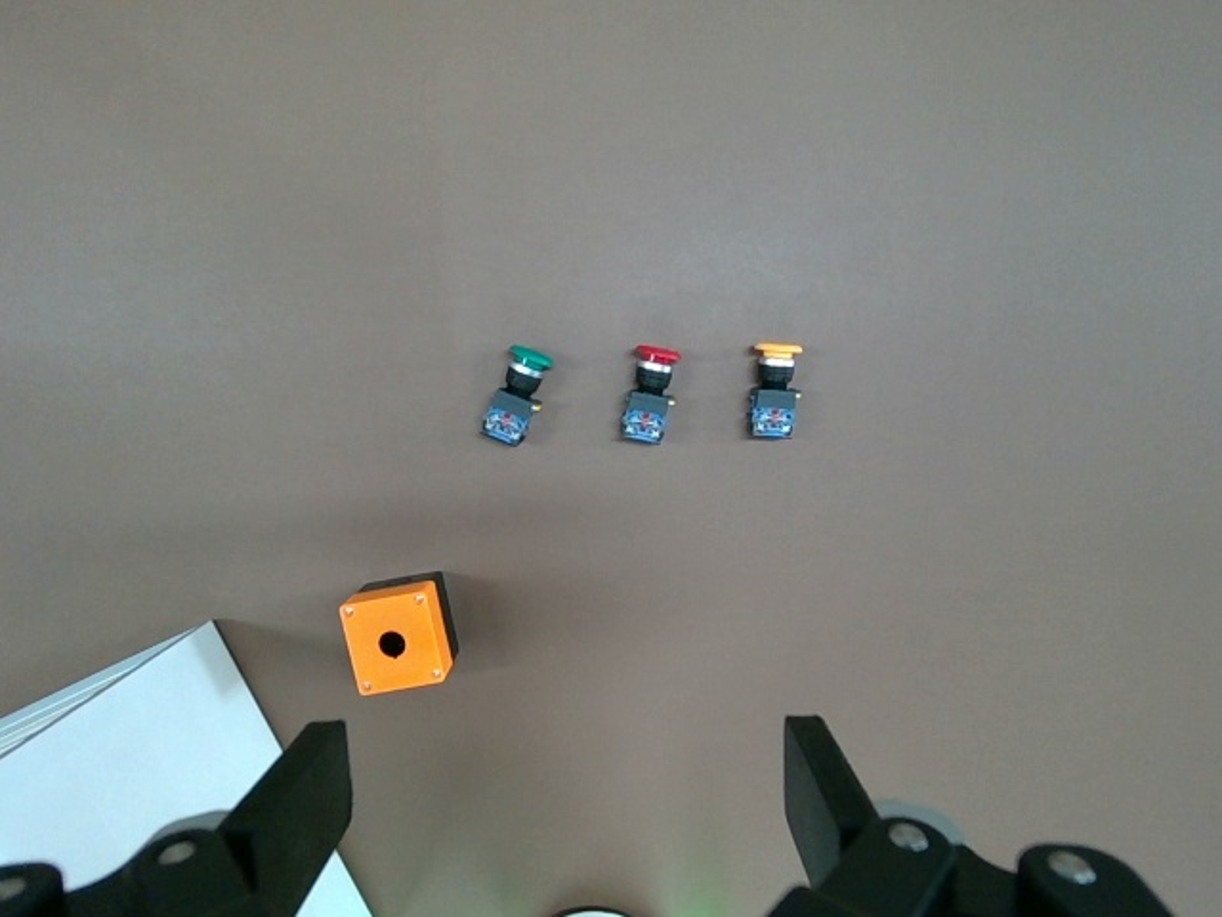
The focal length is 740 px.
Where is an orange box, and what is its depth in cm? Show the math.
Position in the image: (396, 621)
Opposite edges: (348, 642), (453, 624)
Span in the image = √((453 - 348)² + (642 - 624)²) = 107 px
Real span ≈ 8.6 cm
Distance from the camera = focal length × real span / span in the image = 740 × 8.6 / 107 = 59.5 cm
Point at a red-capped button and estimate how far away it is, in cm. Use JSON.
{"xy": [659, 354], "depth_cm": 60.9}
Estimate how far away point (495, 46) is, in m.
0.60
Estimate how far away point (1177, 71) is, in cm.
60.2
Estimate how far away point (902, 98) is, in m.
0.60
